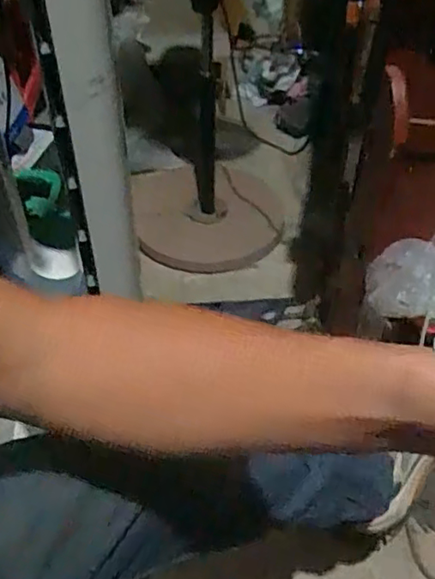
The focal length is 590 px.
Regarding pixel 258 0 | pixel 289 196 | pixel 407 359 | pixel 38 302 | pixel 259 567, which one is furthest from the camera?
pixel 258 0

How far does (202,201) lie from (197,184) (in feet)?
0.27

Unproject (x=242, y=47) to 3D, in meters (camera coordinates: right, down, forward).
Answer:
(0.087, -0.851, 2.048)

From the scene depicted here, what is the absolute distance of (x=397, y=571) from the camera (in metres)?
0.97

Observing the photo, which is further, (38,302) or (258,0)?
(258,0)

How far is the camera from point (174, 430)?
1.024ft

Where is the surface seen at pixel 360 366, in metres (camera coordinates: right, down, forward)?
(0.067, 0.036, 0.275)

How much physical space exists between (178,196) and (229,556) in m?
0.94

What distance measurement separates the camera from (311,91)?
5.977ft

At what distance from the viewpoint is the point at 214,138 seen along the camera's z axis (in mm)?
1714

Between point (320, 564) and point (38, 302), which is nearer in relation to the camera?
point (38, 302)

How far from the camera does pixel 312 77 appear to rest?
1885mm

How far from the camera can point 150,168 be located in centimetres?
166.1

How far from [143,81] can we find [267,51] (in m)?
0.51

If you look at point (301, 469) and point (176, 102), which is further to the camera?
point (176, 102)

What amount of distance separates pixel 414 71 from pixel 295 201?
0.74 m

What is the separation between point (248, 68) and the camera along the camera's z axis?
6.679 feet

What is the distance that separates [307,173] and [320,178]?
51 mm

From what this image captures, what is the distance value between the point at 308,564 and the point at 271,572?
0.06 m

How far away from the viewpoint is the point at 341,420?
278mm

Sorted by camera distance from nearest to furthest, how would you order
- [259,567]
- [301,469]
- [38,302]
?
[38,302]
[301,469]
[259,567]

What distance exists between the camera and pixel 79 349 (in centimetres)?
32.3

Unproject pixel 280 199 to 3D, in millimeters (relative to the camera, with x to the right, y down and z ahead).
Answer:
(168, -241, 1569)
